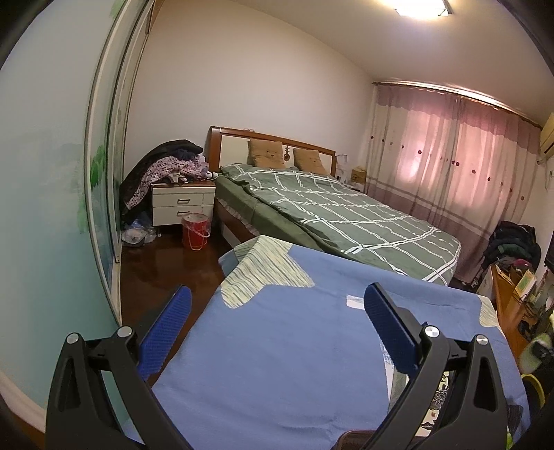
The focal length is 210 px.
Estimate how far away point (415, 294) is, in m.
0.35
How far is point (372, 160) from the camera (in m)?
3.35
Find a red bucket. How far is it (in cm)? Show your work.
Pixel: (195, 224)
Endpoints: (182, 231), (210, 231)
Size in the image = 210 - 182 = 28 px
True size ≈ 25.4 cm
Distance from the camera = focal length * true size / size in the image = 210 * 25.4 / 28 = 190.5 cm
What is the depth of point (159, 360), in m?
0.07
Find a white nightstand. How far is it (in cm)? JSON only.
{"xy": [172, 200], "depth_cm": 175.9}
